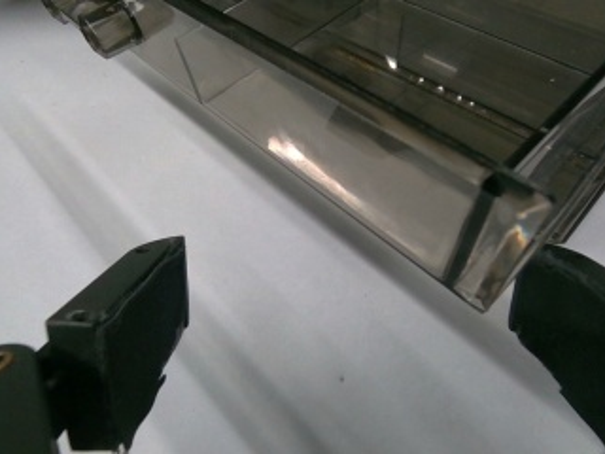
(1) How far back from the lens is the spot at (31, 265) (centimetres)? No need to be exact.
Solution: Maybe 16 centimetres.
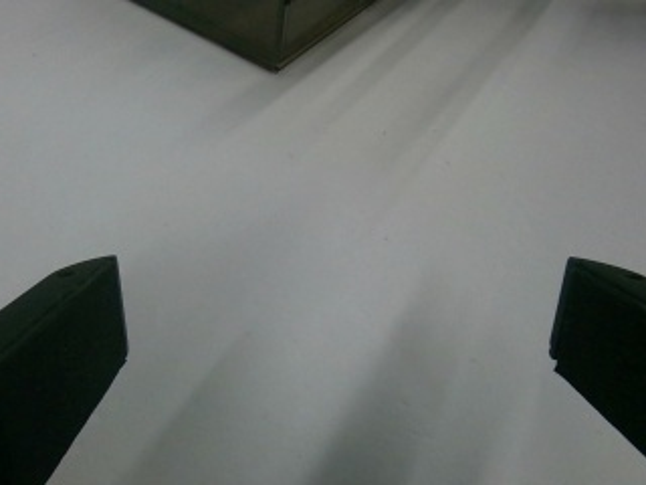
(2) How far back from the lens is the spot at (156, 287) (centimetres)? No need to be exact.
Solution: Maybe 14 centimetres.
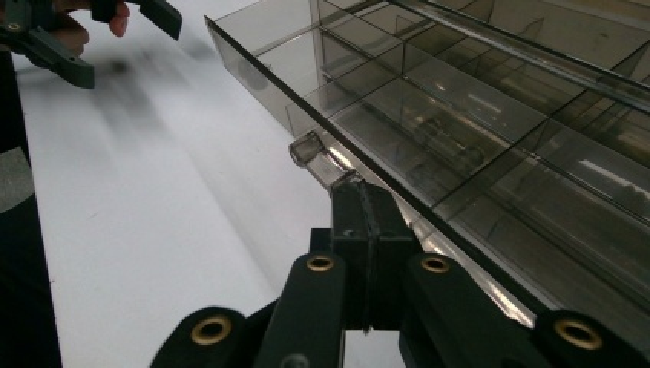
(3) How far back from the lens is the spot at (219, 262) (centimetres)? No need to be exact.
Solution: Maybe 19 centimetres.
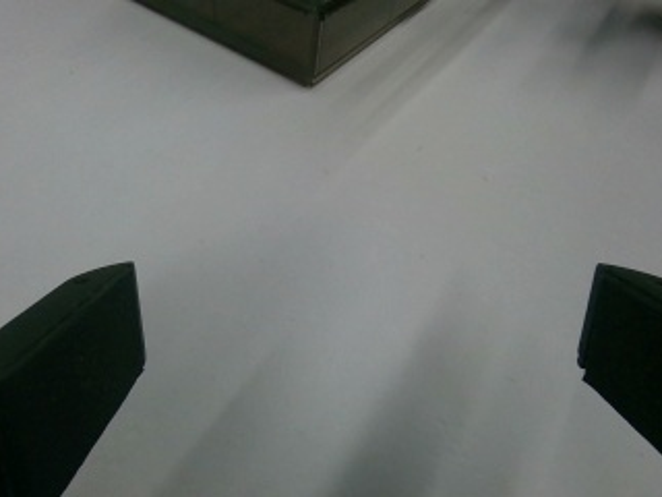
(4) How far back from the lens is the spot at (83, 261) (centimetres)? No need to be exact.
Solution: Maybe 15 centimetres.
